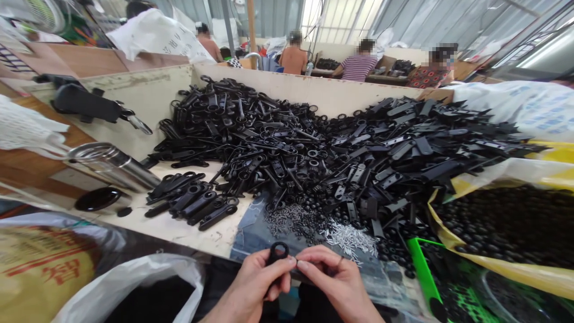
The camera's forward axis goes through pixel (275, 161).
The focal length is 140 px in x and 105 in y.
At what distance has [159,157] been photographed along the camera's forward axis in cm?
45.4

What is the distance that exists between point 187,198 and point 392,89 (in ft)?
2.265

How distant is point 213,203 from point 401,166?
498mm

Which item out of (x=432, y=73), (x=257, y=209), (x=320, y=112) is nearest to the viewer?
(x=257, y=209)

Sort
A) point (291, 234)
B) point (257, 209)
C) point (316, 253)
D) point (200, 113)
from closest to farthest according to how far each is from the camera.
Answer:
point (316, 253) < point (291, 234) < point (257, 209) < point (200, 113)

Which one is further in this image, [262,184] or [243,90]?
[243,90]

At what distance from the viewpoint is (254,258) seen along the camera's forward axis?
241mm

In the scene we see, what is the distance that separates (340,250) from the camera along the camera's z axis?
1.007 ft

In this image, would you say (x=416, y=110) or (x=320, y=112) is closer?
(x=416, y=110)

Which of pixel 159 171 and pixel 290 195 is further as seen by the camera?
pixel 159 171

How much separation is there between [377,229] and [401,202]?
0.112 metres

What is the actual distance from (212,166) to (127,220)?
0.258 m

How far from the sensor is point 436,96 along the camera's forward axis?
0.401 meters

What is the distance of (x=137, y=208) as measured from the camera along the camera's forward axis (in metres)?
0.354

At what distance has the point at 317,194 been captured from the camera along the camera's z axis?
393 millimetres

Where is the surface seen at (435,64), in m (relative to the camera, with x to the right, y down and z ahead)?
(1.623, -1.305, 1.439)

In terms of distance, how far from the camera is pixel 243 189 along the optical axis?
39.3 centimetres

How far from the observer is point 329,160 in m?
0.404

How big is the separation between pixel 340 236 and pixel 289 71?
7.708 ft

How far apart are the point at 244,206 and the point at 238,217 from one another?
0.112 feet

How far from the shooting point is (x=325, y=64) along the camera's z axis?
2110mm

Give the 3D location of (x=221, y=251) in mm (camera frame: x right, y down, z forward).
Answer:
(-113, 248, 293)

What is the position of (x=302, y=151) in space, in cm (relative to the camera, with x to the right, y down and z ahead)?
(8.2, -3.9, 43.9)
